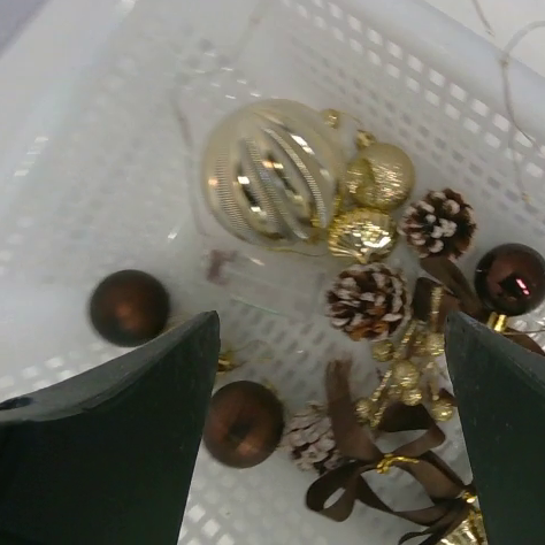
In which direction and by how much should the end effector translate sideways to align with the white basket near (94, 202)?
Left: 13.4 centimeters
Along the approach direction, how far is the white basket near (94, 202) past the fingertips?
About 10.8 centimeters
